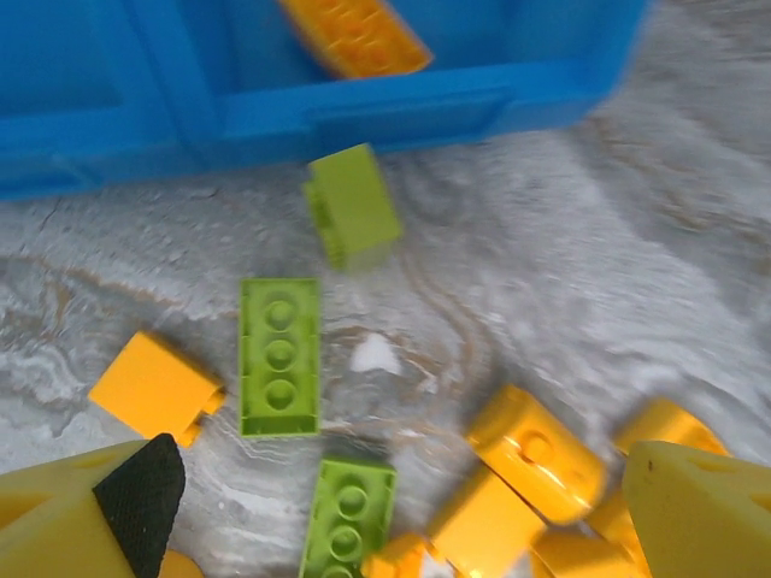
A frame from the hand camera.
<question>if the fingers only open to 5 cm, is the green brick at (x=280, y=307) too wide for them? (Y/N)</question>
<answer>N</answer>
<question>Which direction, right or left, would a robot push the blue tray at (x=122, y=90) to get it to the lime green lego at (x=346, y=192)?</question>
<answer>right</answer>
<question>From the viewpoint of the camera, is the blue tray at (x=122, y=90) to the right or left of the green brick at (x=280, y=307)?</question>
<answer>left</answer>
